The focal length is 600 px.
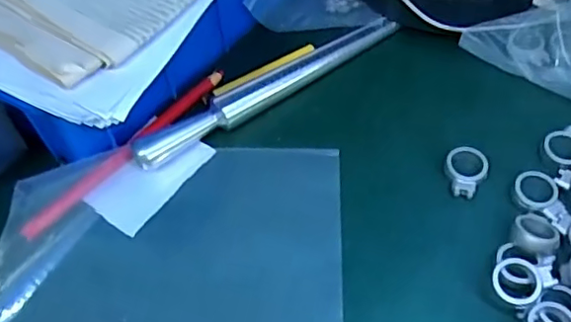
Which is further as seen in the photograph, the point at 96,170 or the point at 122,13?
the point at 96,170

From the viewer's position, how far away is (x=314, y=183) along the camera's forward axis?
15.01 inches

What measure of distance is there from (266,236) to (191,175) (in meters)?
0.064

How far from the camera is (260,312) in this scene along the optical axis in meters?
0.338

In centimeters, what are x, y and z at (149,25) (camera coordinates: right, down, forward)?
(-7.4, -7.4, 32.6)

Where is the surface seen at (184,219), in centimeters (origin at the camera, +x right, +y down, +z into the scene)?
(-6.3, 3.6, 37.3)

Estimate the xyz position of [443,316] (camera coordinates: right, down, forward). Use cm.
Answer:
(8.6, 8.5, 32.8)

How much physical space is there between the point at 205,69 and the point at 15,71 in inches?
5.63

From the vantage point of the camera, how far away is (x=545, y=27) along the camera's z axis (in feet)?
1.358

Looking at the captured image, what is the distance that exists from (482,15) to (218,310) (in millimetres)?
278

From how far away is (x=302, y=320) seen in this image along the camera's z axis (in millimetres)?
332

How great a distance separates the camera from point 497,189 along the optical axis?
0.372 metres

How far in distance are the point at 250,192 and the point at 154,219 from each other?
2.44 inches

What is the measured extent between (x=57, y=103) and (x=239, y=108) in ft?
0.418

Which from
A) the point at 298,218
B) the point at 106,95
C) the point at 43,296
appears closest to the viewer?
the point at 106,95

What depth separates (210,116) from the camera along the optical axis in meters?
0.392

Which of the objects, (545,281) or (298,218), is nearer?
(545,281)

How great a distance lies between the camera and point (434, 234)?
35.7cm

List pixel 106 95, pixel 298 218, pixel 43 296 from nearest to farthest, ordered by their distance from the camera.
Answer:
pixel 106 95
pixel 43 296
pixel 298 218

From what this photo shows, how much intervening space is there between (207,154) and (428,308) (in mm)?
168

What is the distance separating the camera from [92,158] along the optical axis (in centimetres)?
37.7

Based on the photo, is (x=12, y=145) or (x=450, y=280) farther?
(x=12, y=145)

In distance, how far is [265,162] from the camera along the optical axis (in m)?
0.393
